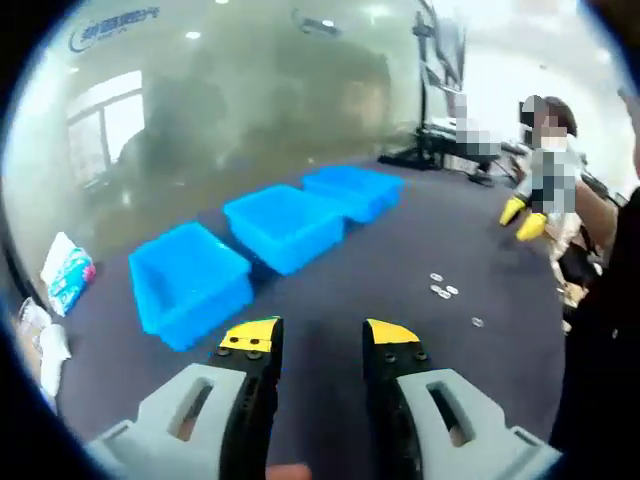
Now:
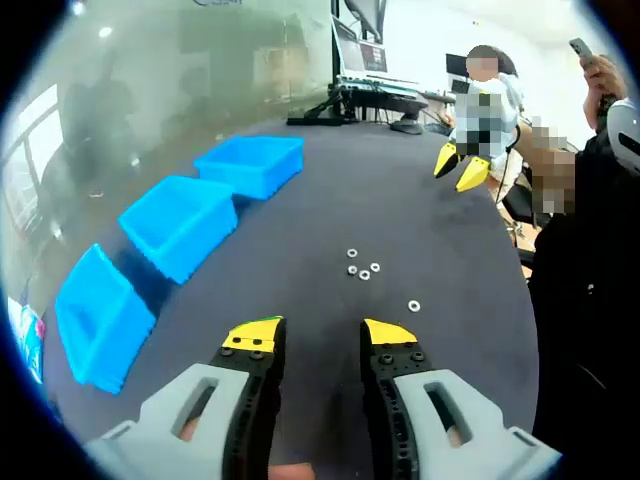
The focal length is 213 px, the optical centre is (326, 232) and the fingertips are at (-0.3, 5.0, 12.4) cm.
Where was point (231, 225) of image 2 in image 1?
[335, 239]
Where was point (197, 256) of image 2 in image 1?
[306, 257]
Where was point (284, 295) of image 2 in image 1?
[379, 300]
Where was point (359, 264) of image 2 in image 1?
[440, 285]
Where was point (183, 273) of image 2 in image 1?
[291, 267]
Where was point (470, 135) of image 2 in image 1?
[534, 192]
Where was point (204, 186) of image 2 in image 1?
[316, 201]
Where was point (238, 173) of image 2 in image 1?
[344, 197]
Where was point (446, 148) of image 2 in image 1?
[511, 201]
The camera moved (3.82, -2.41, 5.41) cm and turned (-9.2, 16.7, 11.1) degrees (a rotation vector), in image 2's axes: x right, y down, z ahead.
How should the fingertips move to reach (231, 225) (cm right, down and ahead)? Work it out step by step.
In image 1: (335, 239)
Lens distortion: too large to triangulate
Depth ≈ 23.3 cm
Right of the camera ≈ -11.2 cm
Down from the camera ≈ -0.8 cm
From the fingertips = (right, down, depth) - fingertips = (-11.2, -0.8, 23.3) - (-0.3, 5.0, 12.4) = (-10.9, -5.8, 10.9) cm
Between the fingers? no
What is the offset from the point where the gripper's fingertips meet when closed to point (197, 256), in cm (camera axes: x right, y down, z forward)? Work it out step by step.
In image 1: (306, 257)
Lens distortion: too large to triangulate
Depth ≈ 19.3 cm
Right of the camera ≈ -13.6 cm
Down from the camera ≈ 2.5 cm
From the fingertips = (right, down, depth) - fingertips = (-13.6, 2.5, 19.3) - (-0.3, 5.0, 12.4) = (-13.3, -2.5, 6.9) cm
Between the fingers? no
